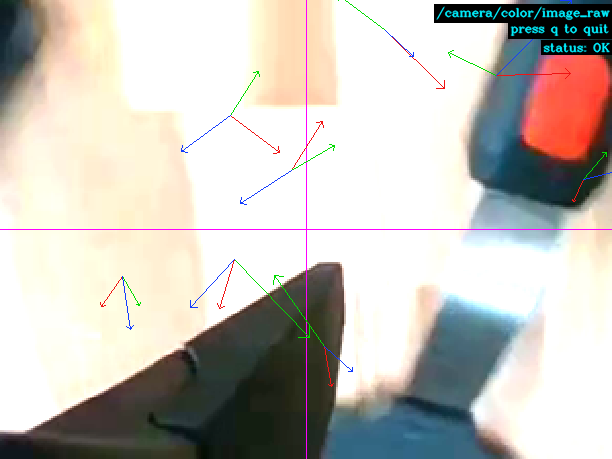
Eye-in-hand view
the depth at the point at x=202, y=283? 183 millimetres.
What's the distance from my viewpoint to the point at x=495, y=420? 182 millimetres.
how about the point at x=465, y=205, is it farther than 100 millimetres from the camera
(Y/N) Y.
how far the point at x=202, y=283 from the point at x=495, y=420 86 millimetres.
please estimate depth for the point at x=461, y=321 165 millimetres.
